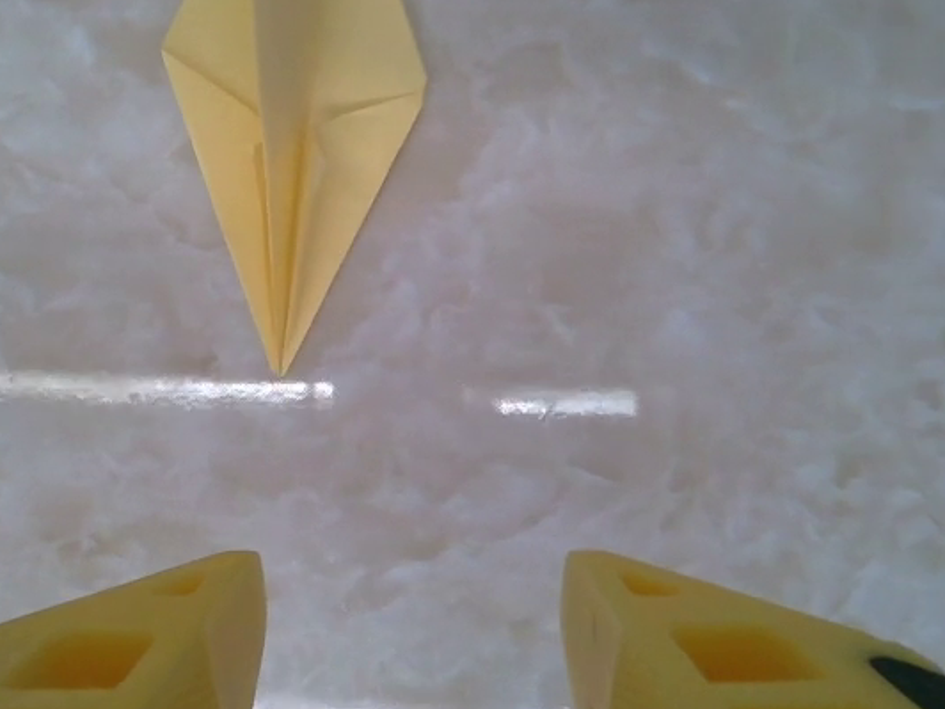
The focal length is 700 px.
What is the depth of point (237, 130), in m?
0.282
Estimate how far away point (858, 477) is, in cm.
29.1
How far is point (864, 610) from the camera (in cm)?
29.0
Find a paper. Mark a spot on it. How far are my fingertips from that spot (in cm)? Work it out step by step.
Where the fingertips would meet: at (415, 584), depth ≈ 9.3 cm
Paper: at (290, 50), depth ≈ 28.5 cm
Ahead = object depth - fingertip depth = 28.5 - 9.3 = 19.2 cm
Right of the fingertips ≈ -5.0 cm
Down from the fingertips ≈ -14.6 cm
Straight-line distance = √(ahead² + right² + down²) = √(19.2² + (-5.0)² + (-14.6)²) = 24.6 cm
